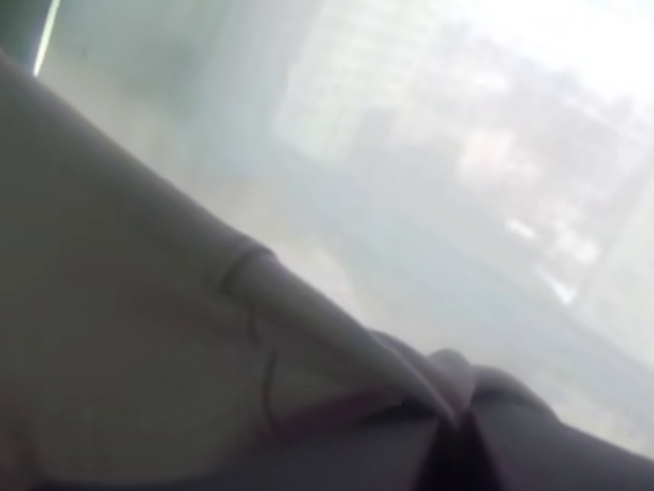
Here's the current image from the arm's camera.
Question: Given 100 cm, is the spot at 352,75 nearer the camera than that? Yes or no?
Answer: Yes

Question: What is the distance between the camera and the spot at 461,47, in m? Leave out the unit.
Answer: 0.730

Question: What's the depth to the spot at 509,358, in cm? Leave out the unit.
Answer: 74.9

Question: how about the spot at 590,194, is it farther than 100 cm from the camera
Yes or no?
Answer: No

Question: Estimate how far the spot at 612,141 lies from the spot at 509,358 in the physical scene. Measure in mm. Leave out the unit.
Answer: 304

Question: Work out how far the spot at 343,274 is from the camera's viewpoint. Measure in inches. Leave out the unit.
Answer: 34.5

